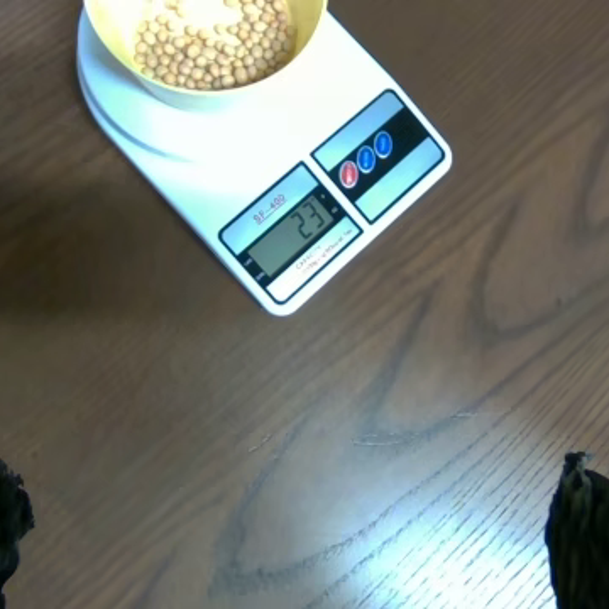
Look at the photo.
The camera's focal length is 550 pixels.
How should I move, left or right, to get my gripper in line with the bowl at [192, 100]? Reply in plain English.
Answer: For alignment with the bowl at [192, 100], the direction of travel is left.
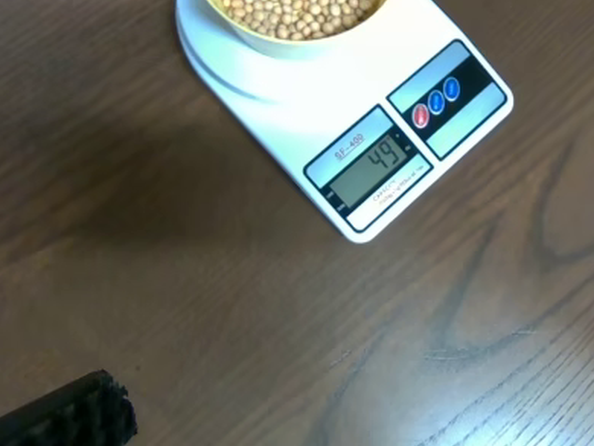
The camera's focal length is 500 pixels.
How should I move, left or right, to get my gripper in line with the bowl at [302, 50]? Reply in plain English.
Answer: For alignment with the bowl at [302, 50], the direction of travel is left.
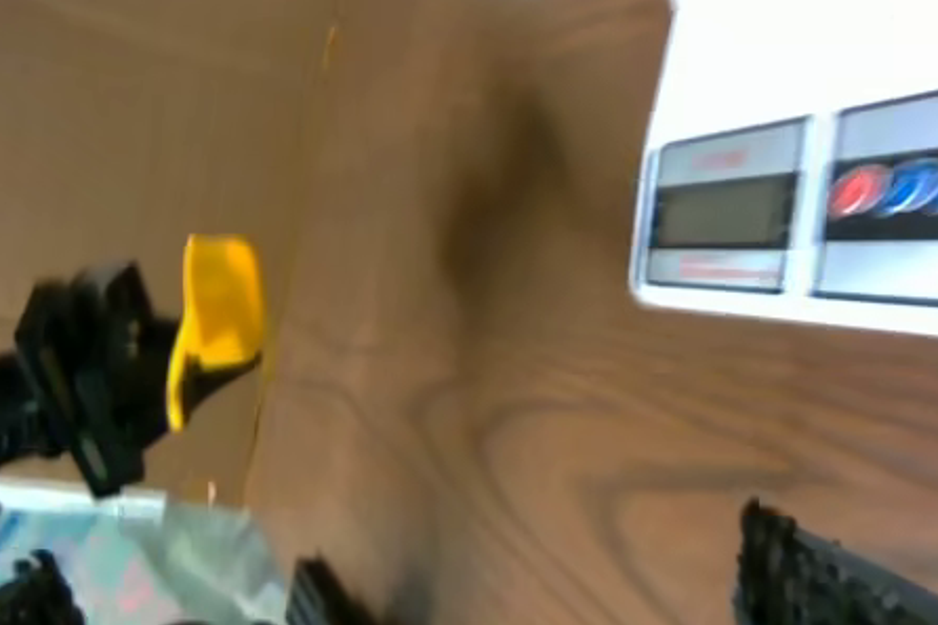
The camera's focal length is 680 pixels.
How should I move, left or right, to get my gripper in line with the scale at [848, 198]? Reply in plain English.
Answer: For alignment with the scale at [848, 198], the direction of travel is right.
